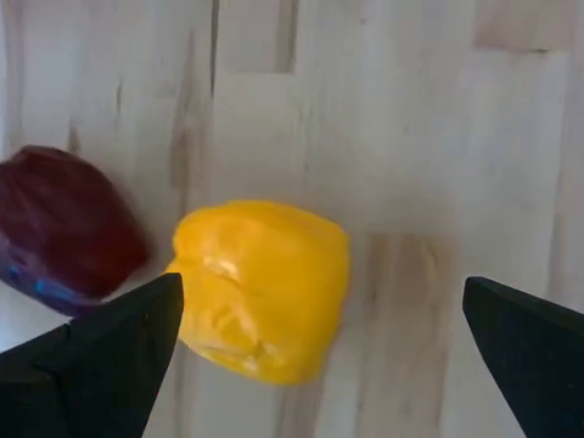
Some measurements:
Can you tell if the spot at pixel [509, 161] is more than 10in away from the camera? No.
distance the spot at pixel [192, 309] and the spot at pixel [456, 410] 5.7in.
Please report the distance between the lens and the spot at pixel [20, 108]. 9.1in.
Could you work out the distance between the spot at pixel [509, 161] and the spot at pixel [94, 189]? 7.9in.
What's the z-distance of the spot at pixel [236, 170] from the camera? 8.3in.
Find the real distance, not the image one, between the spot at pixel [236, 170] and the spot at pixel [393, 307]. 4.3in.
How much more remote from the camera is the spot at pixel [94, 189] than the spot at pixel [192, 309]? 1.5in.
How far does the camera sit from the spot at pixel [393, 307]? 7.9in.
